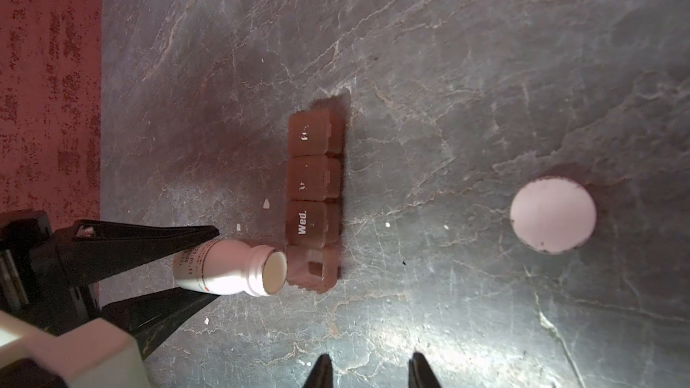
If the round white cap seen at (552, 215) and the white bottle seen at (224, 270) were packed in a box in reverse order from how the photo shows them, which side would the round white cap seen at (552, 215) be on, left or right?
Answer: left
To keep the round white cap seen at (552, 215) in view, which half of the photo should you cover, the right or left?
Answer: left
